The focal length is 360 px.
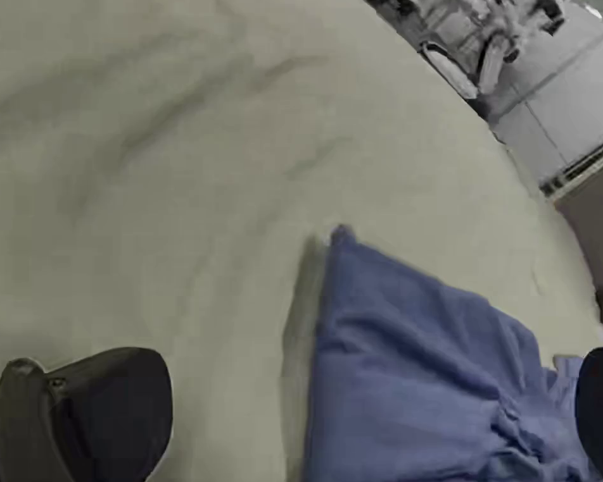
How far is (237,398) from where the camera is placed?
0.14 metres

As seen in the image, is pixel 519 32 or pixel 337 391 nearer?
pixel 337 391

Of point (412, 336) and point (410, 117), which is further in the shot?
point (410, 117)

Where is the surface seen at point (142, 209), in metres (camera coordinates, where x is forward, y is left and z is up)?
(0.152, 0.071, 0.011)

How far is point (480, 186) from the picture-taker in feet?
1.72

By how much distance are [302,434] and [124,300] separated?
0.09 m

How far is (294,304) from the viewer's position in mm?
181

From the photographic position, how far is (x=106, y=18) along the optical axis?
0.598 feet

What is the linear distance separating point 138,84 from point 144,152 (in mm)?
48

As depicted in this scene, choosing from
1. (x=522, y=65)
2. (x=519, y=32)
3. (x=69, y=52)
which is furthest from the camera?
(x=522, y=65)

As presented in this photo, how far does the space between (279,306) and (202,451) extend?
0.256 feet

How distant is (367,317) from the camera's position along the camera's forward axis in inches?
7.80

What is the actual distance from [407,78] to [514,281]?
403 mm

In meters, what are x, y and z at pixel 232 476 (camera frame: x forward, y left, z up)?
(0.119, 0.030, -0.089)

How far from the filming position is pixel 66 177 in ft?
0.43

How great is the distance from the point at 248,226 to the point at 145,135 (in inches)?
2.79

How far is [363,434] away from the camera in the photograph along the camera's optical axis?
0.16 meters

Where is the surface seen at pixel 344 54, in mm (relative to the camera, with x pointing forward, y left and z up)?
(421, -49, 241)

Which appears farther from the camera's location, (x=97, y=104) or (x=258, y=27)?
(x=258, y=27)

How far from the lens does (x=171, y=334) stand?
0.442 feet

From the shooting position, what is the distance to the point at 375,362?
19.3 cm

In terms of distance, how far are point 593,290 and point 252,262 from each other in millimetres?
1108

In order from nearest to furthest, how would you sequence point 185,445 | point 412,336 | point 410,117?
point 185,445 < point 412,336 < point 410,117
